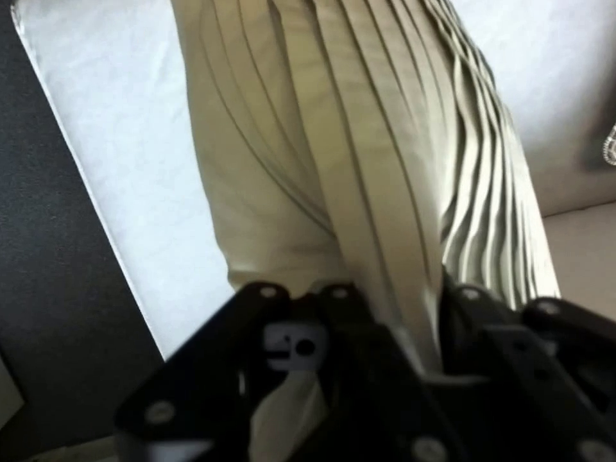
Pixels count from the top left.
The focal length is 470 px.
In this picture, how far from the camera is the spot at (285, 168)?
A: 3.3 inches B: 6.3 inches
B: 6.3 inches

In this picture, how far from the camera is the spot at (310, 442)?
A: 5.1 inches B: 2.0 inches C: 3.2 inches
C: 3.2 inches

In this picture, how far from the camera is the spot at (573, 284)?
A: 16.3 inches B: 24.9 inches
B: 24.9 inches

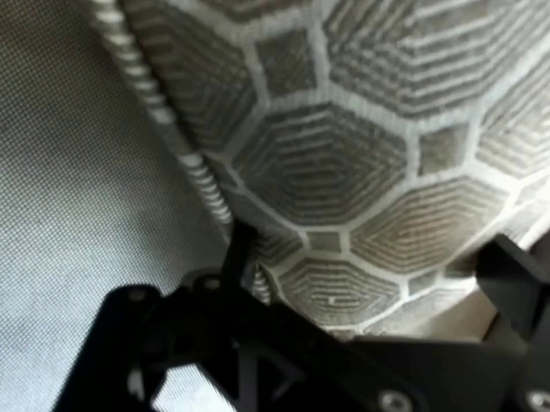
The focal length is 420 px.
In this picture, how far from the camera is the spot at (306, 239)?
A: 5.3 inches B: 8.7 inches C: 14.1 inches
A: 5.3 inches

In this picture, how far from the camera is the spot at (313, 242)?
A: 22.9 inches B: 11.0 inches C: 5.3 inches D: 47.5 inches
C: 5.3 inches

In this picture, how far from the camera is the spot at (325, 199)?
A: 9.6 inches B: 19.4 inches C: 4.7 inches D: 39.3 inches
C: 4.7 inches

